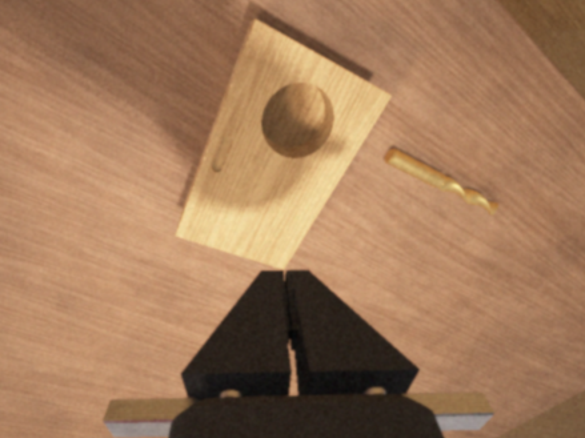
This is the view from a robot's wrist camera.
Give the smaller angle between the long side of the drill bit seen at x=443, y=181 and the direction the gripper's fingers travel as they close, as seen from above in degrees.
26
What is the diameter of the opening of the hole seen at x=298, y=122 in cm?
4.5
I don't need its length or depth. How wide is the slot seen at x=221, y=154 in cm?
0.7
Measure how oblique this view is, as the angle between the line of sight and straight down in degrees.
32
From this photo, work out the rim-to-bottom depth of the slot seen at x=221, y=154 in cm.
0.3
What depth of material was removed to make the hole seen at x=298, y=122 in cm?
2.4
